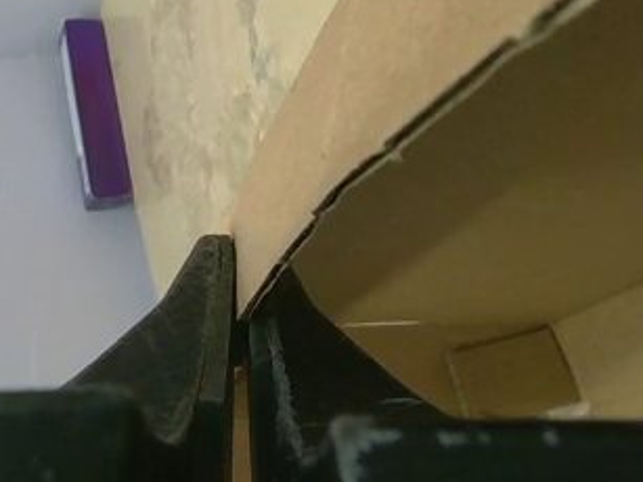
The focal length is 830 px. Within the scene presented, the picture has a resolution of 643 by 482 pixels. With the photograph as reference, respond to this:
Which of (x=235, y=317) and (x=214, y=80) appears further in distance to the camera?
(x=214, y=80)

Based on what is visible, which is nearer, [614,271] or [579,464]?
[579,464]

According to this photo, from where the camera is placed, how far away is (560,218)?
0.189 metres

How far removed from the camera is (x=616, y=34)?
0.118 meters

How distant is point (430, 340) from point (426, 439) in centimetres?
22.3

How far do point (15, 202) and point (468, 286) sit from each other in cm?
65.6

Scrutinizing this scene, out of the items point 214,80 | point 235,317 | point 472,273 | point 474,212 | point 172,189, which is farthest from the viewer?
point 172,189

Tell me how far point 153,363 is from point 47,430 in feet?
0.185

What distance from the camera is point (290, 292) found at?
4.57 inches

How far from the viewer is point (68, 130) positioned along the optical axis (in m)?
0.832

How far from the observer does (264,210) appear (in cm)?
12.1

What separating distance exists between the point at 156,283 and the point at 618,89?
0.661 meters

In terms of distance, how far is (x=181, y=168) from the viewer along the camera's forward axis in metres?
0.639

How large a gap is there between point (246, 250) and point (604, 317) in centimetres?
17.0

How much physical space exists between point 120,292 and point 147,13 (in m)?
0.276

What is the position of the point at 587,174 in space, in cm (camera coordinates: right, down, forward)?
(5.2, -1.3, 16.7)

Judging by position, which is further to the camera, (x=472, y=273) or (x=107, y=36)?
(x=107, y=36)

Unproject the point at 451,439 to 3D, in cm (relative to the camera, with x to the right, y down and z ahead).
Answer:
(0.5, 0.8, 3.4)

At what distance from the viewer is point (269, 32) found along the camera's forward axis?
17.84 inches

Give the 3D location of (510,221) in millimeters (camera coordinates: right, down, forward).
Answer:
(41, -5, 184)

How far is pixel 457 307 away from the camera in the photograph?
24.2 centimetres

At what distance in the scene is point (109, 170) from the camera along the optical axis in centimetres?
77.9

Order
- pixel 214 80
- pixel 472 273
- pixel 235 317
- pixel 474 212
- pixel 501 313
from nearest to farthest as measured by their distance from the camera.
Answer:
pixel 235 317 → pixel 474 212 → pixel 472 273 → pixel 501 313 → pixel 214 80
